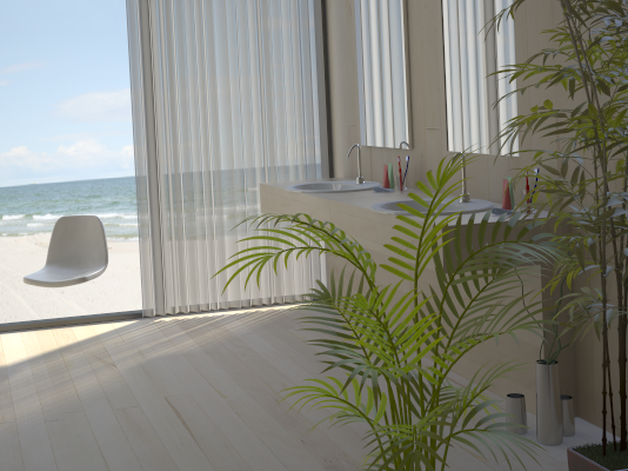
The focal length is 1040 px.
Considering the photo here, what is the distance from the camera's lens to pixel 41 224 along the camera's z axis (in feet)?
52.3

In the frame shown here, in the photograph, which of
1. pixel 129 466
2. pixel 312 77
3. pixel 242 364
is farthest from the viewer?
pixel 312 77

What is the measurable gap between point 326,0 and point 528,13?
2350mm

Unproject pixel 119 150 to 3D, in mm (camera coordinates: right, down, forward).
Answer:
(-3042, -1327, 16067)

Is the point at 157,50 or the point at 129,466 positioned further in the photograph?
the point at 157,50

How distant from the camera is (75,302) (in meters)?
16.2

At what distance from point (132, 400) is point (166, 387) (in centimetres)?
23

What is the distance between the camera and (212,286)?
624 cm

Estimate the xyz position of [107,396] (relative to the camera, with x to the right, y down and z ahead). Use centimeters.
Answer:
(-91, 71, 461)

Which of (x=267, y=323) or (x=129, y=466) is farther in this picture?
(x=267, y=323)

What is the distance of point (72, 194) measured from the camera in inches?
630

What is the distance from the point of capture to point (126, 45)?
1587 cm

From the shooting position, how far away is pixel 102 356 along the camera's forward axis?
17.5 ft

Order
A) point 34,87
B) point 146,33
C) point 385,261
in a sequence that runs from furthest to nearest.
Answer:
point 34,87 > point 146,33 > point 385,261

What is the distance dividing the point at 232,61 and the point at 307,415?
2.58m

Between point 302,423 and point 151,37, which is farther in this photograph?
point 151,37

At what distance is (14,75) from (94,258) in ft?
35.2

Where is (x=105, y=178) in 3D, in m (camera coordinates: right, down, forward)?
(-3.26, -0.88, 16.07)

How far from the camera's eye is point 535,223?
2774 millimetres

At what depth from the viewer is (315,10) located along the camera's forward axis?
20.5ft

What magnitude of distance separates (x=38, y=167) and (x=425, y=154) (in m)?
11.7

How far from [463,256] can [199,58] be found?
2.69m

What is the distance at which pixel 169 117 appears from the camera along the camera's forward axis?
607cm
